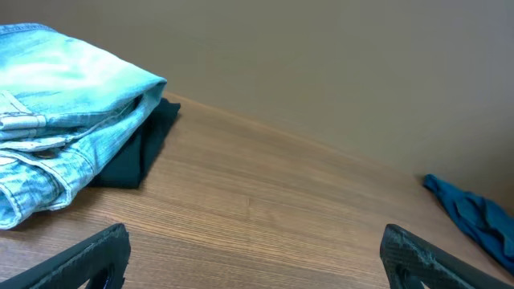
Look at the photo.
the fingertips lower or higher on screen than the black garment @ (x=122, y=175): lower
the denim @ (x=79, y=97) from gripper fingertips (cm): 32.0
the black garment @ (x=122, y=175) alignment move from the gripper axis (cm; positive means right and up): (-15.9, -9.5)
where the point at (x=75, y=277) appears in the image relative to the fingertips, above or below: below
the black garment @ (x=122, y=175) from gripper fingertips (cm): 26.4
